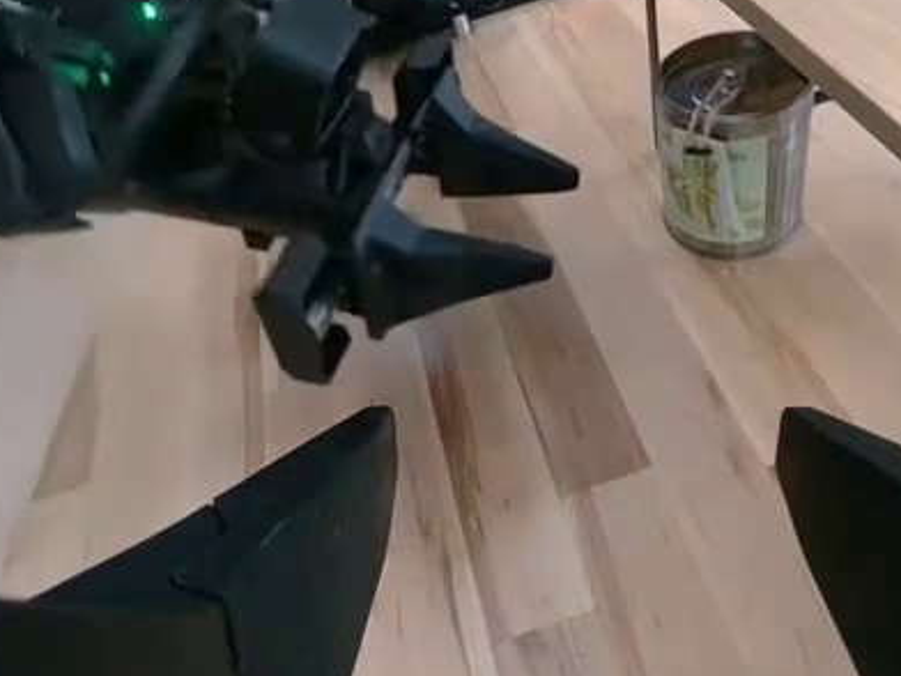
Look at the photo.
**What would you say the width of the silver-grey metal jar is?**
2.9 inches

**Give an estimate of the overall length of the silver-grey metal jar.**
4.5 inches

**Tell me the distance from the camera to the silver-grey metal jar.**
13.8 inches

